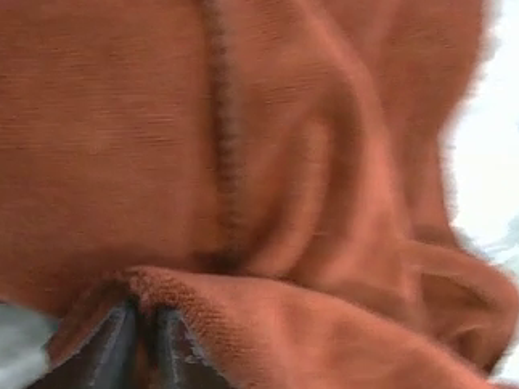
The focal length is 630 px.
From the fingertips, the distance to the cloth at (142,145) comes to 0.045 m.
